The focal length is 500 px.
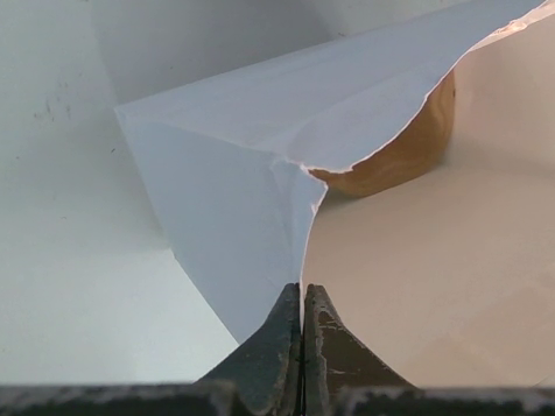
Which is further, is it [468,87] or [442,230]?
[468,87]

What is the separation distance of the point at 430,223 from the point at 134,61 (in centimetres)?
25.5

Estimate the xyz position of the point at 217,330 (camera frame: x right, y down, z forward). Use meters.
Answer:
(-0.045, 0.094, 0.382)

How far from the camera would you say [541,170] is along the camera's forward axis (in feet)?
0.981

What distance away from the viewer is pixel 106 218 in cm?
37.9

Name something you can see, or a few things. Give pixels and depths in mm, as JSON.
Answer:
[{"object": "carrier", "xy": [401, 152], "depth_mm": 360}]

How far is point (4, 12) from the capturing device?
38.6cm

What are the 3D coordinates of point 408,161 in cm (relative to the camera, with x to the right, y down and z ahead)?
(9.6, -3.4, 36.3)

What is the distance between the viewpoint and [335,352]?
0.296 ft

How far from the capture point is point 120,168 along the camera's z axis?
15.17 inches

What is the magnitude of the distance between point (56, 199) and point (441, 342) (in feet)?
0.942

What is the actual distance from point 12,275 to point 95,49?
0.178 metres

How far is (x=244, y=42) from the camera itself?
0.416 metres

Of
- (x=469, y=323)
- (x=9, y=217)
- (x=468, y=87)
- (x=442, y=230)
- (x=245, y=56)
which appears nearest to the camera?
(x=469, y=323)

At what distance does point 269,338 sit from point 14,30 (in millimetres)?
378

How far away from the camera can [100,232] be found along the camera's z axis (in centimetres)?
37.7

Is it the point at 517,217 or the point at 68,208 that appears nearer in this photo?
the point at 517,217

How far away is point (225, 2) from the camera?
418 mm
